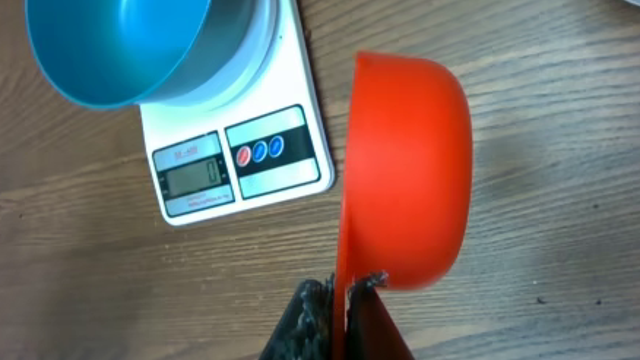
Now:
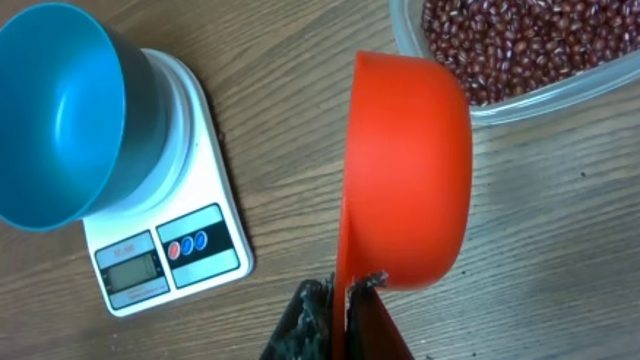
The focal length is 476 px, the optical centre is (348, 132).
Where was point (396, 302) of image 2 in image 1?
[506, 236]
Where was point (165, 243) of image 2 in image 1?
[234, 147]
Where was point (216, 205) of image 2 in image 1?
[299, 107]
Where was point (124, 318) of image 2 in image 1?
[180, 227]
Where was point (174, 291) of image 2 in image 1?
[239, 202]
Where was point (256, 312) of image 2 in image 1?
[330, 233]
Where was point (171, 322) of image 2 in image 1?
[231, 237]
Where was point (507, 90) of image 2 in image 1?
out of view
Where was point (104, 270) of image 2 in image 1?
[162, 172]
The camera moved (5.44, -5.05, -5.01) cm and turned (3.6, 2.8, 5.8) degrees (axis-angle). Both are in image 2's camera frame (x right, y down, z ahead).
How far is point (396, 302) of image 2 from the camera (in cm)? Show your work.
In image 1: (506, 236)
Lens distortion: small
With the camera's turn undone = (506, 236) rotated by (-3.6, -2.8, -5.8) degrees = (494, 250)
Shift in x = 494 - 396 = 98 px
Pixels from centre = 494 - 348 = 146 px
Depth = (focal length · move right - pixels from centre · move ahead) / shift = (476 · 5.44 - 146 · (-5.01)) / 98 = (2589.44 - (-731.46)) / 98 = 3320.9 / 98 = 33.9 cm
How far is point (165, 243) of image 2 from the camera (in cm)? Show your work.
In image 1: (234, 147)
Lens distortion: small
With the camera's turn undone = (234, 147) rotated by (-3.6, -2.8, -5.8) degrees = (212, 190)
Shift in y = 190 - 243 = -53 px
Pixels from centre = 190 - 132 = 58 px
Depth = (focal length · move down - pixels from centre · move ahead) / shift = (476 · (-5.05) - 58 · (-5.01)) / (-53) = (-2403.8 - (-290.58)) / (-53) = -2113.22 / (-53) = 39.9 cm
